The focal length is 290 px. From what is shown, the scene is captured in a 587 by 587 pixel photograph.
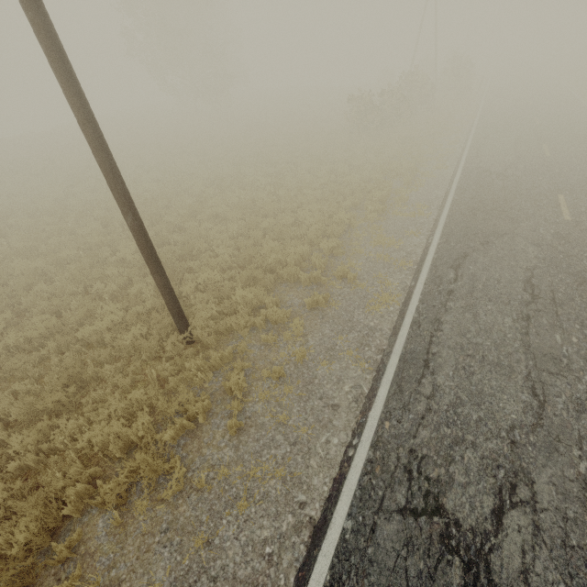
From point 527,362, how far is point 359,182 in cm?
1089

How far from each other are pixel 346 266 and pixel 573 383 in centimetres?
552

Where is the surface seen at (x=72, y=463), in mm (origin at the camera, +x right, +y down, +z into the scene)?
(-3711, 2862, 4938)

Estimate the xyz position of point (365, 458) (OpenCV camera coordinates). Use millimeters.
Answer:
(1158, 2647, 4719)

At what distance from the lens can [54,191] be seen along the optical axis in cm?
1659

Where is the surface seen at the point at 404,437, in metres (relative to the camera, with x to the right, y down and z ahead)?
(1.85, 2.40, 4.88)

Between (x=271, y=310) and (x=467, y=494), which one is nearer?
(x=467, y=494)

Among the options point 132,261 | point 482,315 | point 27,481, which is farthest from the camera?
point 132,261

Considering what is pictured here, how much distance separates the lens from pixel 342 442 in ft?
16.6

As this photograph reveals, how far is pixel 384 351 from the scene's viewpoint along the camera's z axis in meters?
6.43

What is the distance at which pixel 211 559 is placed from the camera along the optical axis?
4039mm

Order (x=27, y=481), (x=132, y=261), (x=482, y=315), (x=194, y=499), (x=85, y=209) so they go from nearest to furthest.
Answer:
1. (x=194, y=499)
2. (x=27, y=481)
3. (x=482, y=315)
4. (x=132, y=261)
5. (x=85, y=209)

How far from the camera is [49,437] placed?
5.80 meters

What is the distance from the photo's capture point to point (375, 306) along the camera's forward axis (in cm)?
744

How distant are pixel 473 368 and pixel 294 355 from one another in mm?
3596

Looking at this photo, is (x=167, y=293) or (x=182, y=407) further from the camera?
(x=167, y=293)

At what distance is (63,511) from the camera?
14.6 feet

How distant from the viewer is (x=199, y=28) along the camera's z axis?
106ft

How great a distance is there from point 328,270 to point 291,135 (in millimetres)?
18255

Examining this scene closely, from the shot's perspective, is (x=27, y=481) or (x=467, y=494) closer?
(x=467, y=494)

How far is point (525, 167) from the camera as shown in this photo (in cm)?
1357
